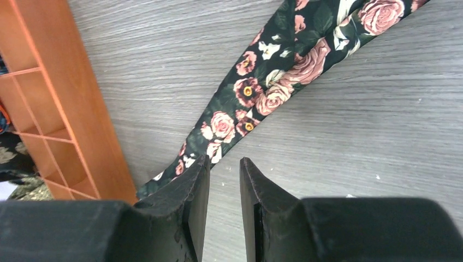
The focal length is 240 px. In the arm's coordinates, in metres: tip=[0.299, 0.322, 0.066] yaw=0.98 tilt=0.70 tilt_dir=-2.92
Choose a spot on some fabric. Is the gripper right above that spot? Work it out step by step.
Fabric: pixel (317, 30)
Going straight down, the gripper lands at: (260, 132)
Gap right in the picture ≈ 0.036 m
Gap up in the picture ≈ 0.077 m
Picture right, in the arm's axes = (cos(yaw), sin(yaw)) = (cos(0.98), sin(0.98)) = (0.557, 0.830)
Picture up, in the arm's axes = (-sin(yaw), cos(yaw)) = (-0.830, 0.557)
Move = gap right * picture right + gap up * picture up = 0.036 * (0.557, 0.830) + 0.077 * (-0.830, 0.557) = (-0.044, 0.073) m
Goal = tip + move = (0.299, 0.322) + (-0.044, 0.073) = (0.255, 0.395) m
Distance to move = sqrt((-0.044)^2 + 0.073^2) = 0.085 m
Lined up (within 0.02 m)? 0.085 >= 0.02, so no
